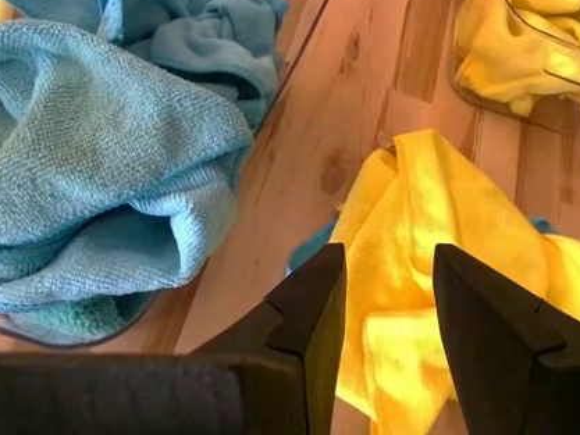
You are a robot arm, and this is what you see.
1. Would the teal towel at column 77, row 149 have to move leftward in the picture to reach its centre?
No
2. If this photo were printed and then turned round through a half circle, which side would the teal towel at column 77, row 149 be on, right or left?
Right
